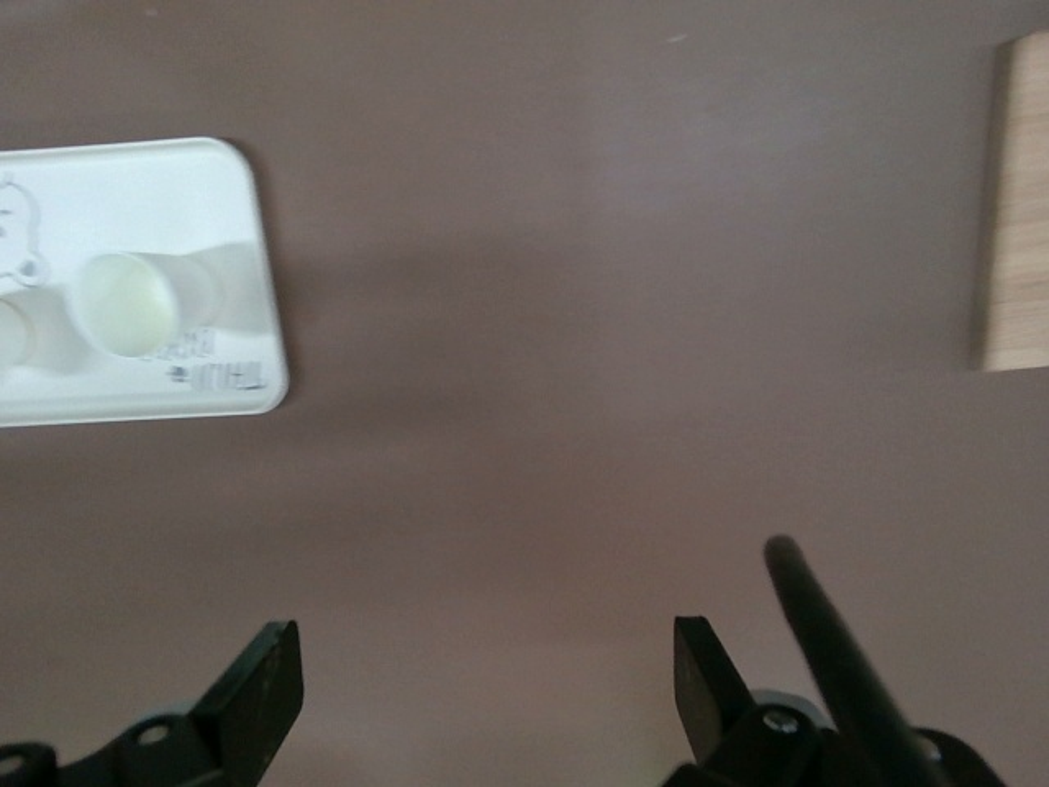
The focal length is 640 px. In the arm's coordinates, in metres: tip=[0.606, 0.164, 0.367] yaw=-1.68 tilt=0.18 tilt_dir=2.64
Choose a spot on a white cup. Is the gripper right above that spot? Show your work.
White cup: at (136, 302)
Spot straight below the gripper: (542, 341)
Offset right in the picture ≈ -0.290 m
Offset up in the picture ≈ 0.045 m
Picture right, in the arm's axes = (cos(yaw), sin(yaw)) = (cos(-1.68), sin(-1.68)) = (-0.109, -0.994)
Picture up, in the arm's axes = (-sin(yaw), cos(yaw)) = (0.994, -0.109)
Move = offset right × picture right + offset up × picture up = -0.290 × (-0.109, -0.994) + 0.045 × (0.994, -0.109) = (0.076, 0.283) m
Target = tip + move = (0.606, 0.164) + (0.076, 0.283) = (0.682, 0.447) m
Distance to move = √(0.076² + 0.283²) = 0.293 m
Lined up (within 0.02 m)? 0.293 ≥ 0.02, so no
